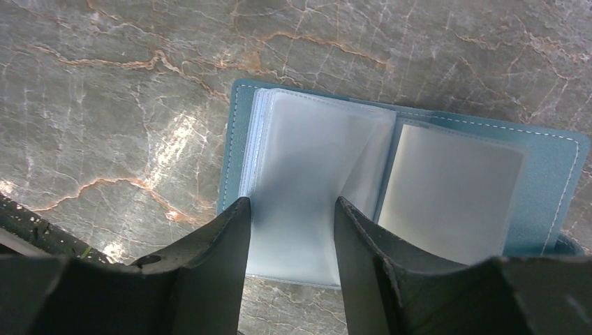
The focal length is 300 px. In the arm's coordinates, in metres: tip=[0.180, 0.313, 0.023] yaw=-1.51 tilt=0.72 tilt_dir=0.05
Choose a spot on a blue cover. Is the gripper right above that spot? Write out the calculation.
Blue cover: pixel (558, 148)
Spot straight below the gripper: (292, 203)
Offset right in the picture ≈ 0.112 m
Offset up in the picture ≈ 0.029 m
Picture right, in the arm's axes = (cos(yaw), sin(yaw)) = (cos(-1.51), sin(-1.51)) = (0.061, -0.998)
Picture up, in the arm's axes = (-sin(yaw), cos(yaw)) = (0.998, 0.061)
Move = offset right × picture right + offset up × picture up = 0.112 × (0.061, -0.998) + 0.029 × (0.998, 0.061) = (0.036, -0.110) m
Goal = tip + move = (0.180, 0.313) + (0.036, -0.110) = (0.216, 0.203) m
Distance to move = √(0.036² + (-0.110)²) = 0.116 m
Lined up (within 0.02 m)? 0.116 ≥ 0.02, so no
